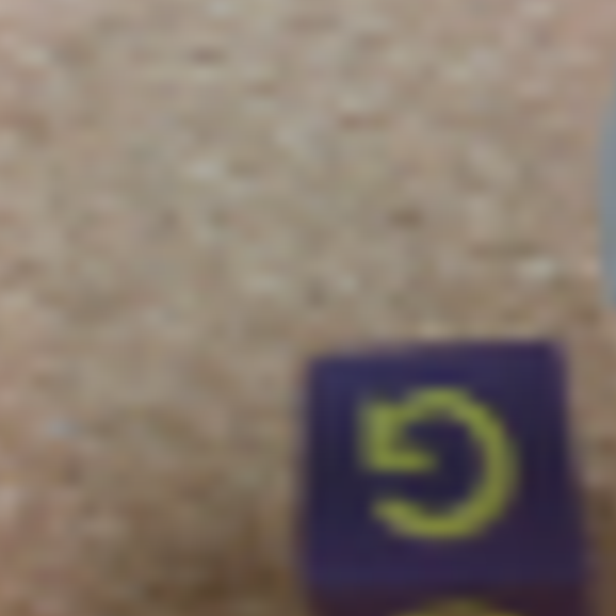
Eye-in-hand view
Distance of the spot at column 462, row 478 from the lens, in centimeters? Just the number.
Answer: 21.1
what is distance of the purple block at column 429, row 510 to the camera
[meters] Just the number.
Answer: 0.209
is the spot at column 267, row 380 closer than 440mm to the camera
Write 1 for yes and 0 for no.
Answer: 1
